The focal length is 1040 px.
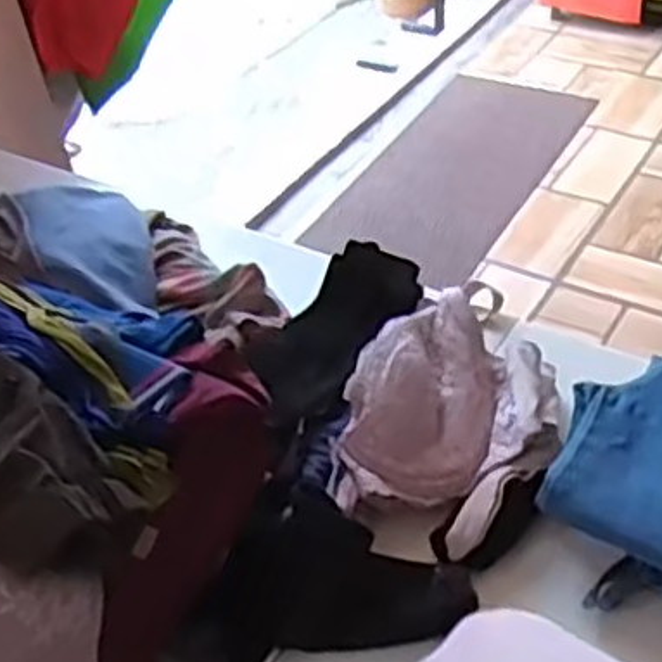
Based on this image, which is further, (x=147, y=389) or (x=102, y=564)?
(x=147, y=389)

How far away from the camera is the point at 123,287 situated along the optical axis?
94.5 cm

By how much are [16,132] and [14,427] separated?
1028mm

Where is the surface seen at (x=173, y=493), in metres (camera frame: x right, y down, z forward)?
(-0.103, 0.107, 0.697)

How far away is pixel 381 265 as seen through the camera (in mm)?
880

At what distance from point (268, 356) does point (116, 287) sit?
164 millimetres

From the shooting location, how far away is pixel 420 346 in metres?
0.805

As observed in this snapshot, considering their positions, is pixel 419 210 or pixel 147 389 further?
pixel 419 210

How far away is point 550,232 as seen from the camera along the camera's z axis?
2.281 metres

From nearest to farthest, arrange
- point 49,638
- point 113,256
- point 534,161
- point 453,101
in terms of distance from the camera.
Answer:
1. point 49,638
2. point 113,256
3. point 534,161
4. point 453,101

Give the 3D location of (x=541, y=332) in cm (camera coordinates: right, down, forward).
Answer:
(41.5, 0.3, 204.8)

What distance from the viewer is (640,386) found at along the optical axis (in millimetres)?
794

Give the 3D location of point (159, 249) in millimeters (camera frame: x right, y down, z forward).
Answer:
(-166, -79, 1016)

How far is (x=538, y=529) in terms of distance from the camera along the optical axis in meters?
0.761

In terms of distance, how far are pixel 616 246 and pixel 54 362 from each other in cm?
173.2

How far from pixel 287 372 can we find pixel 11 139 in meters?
0.918

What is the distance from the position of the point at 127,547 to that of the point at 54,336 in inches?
6.61

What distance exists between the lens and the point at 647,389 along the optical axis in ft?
2.611

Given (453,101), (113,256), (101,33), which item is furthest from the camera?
(453,101)

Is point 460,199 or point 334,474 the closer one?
point 334,474

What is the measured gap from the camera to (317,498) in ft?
2.458

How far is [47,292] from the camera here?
893 mm

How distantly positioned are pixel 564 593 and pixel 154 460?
0.291m
